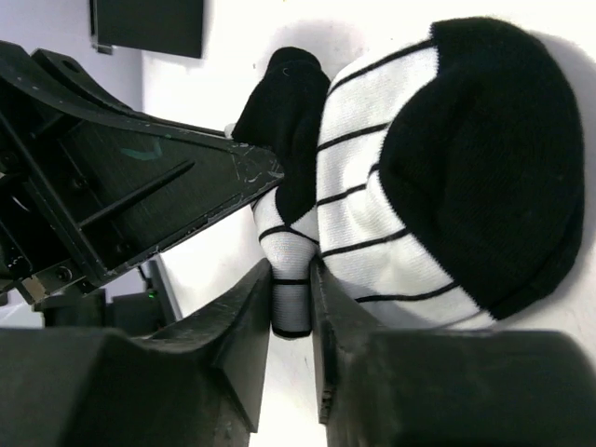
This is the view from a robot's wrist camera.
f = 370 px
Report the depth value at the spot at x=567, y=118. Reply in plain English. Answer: In this image, the depth of the spot at x=567, y=118 is roughly 7.2 cm.
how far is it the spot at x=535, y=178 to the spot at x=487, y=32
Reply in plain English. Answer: The segment joining the spot at x=535, y=178 and the spot at x=487, y=32 has a length of 3.5 cm.
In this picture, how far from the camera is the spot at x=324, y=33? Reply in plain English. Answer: In camera coordinates, the spot at x=324, y=33 has a depth of 14.4 cm.
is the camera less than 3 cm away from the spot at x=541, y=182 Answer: no
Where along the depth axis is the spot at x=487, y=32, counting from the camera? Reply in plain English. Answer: The z-distance from the camera to the spot at x=487, y=32 is 8.2 cm.
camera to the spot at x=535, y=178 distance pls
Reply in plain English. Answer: The depth of the spot at x=535, y=178 is 7.5 cm.
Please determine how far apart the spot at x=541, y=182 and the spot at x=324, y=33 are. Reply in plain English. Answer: The actual distance between the spot at x=541, y=182 and the spot at x=324, y=33 is close to 10.5 cm.
